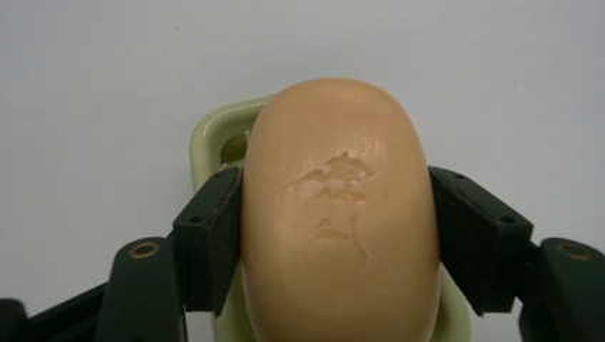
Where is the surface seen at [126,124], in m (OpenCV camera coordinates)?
(-0.099, -0.026, 0.173)

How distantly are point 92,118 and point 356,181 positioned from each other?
0.168 m

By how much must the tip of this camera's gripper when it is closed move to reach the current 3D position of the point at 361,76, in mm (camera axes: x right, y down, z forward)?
(25, -64, 70)

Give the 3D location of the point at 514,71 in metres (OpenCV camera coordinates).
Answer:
(0.126, -0.059, 0.182)

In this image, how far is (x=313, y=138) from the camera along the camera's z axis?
0.273ft

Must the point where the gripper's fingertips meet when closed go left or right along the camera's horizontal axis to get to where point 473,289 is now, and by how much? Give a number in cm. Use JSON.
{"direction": "right", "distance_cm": 3.2}

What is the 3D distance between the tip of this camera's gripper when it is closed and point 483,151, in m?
0.099

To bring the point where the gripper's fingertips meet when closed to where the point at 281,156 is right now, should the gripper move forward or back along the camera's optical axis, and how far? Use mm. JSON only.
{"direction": "back", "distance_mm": 31}

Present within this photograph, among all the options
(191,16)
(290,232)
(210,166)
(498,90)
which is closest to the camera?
(290,232)

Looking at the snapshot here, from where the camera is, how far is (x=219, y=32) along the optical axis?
20.0cm

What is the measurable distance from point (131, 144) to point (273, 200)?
125 millimetres

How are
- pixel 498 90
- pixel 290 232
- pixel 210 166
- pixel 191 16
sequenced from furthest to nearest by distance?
pixel 191 16 → pixel 498 90 → pixel 210 166 → pixel 290 232

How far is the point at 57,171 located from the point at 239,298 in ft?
0.448

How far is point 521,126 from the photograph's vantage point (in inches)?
6.59

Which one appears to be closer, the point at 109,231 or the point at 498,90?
the point at 109,231

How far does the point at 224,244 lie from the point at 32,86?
0.635ft

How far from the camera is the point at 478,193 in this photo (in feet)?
0.262

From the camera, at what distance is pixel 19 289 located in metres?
0.139

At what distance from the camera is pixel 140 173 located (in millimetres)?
161

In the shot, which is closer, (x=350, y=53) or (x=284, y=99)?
(x=284, y=99)

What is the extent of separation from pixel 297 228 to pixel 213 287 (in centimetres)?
2.3

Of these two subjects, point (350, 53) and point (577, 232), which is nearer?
point (577, 232)

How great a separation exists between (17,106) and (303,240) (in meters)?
0.204

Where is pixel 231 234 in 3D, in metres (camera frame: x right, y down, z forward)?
(-0.019, 0.017, 0.081)

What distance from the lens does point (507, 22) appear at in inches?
7.80

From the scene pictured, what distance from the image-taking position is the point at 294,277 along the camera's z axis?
7.4 cm

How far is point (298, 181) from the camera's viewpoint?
80mm
